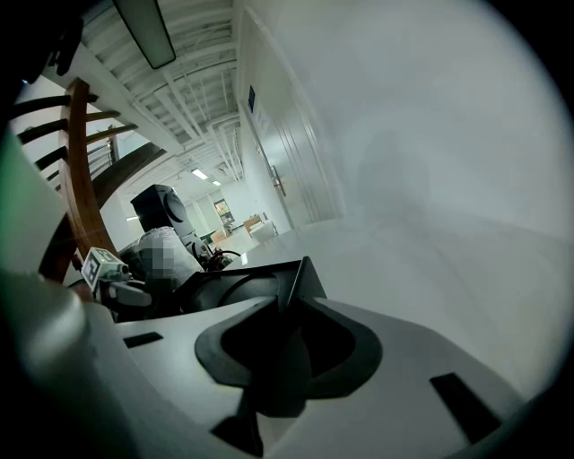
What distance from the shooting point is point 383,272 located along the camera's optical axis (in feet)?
0.633

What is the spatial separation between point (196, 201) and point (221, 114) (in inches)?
130.59

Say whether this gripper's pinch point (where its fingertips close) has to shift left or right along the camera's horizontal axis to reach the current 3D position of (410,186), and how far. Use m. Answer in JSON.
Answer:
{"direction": "right", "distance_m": 0.318}

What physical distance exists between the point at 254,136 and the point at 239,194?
3.381 metres

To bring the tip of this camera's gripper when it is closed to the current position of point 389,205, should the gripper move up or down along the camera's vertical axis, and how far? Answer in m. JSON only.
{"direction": "up", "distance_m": 0.126}

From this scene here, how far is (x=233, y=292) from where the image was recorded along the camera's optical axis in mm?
141

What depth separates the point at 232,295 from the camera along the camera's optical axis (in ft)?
0.454

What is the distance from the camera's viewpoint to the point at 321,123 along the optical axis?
1.491 feet

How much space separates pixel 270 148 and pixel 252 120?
49.7 cm

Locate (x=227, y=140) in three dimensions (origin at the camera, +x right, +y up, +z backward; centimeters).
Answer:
(-131.7, 190.5, -244.2)

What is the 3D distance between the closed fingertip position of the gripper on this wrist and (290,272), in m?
0.029

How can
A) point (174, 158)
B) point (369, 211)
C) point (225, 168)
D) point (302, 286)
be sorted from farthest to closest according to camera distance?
1. point (225, 168)
2. point (174, 158)
3. point (369, 211)
4. point (302, 286)

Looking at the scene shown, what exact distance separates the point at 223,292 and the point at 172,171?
13.538 feet

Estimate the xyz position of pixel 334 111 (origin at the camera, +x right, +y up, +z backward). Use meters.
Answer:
(0.156, 0.408, -0.369)

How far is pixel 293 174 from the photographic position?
38.29 inches

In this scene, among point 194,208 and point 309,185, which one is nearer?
point 309,185

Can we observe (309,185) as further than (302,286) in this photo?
Yes

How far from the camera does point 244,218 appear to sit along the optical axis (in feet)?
15.627

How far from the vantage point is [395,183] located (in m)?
0.310

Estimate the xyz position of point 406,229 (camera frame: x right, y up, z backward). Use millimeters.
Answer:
(271, -2, -254)

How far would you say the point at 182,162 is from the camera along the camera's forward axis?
2635 mm

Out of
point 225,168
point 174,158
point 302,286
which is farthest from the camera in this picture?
point 225,168

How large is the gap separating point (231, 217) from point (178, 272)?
3990 millimetres

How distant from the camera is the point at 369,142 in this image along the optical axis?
32.3 cm

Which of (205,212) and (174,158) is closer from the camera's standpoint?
(174,158)

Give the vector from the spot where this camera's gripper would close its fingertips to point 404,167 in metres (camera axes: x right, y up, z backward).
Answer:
(0.297, 0.210, -0.156)

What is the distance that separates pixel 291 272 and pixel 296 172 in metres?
0.899
